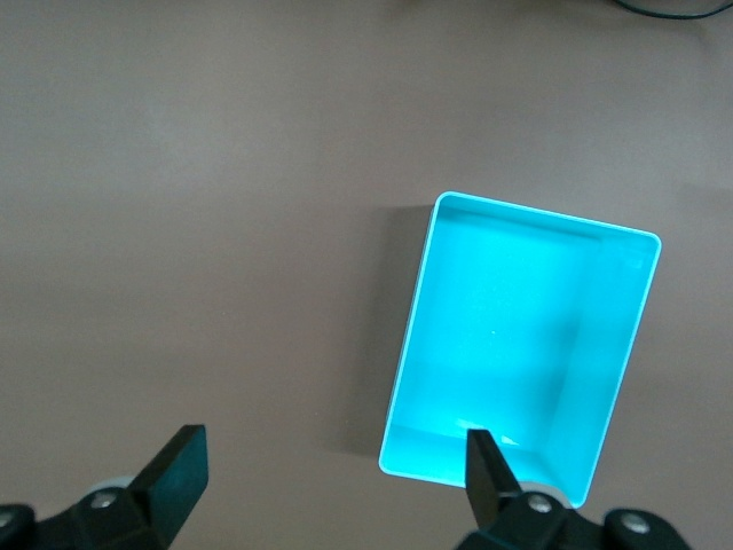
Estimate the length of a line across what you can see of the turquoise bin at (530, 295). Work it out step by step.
True size ≈ 25.0 cm
Opposite edges: (407, 328), (622, 375)
Size in pixels = √((622 − 407)² + (375 − 328)²) = 220 px
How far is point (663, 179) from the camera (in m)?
0.55
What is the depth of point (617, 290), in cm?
50.5
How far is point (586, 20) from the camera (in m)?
0.52
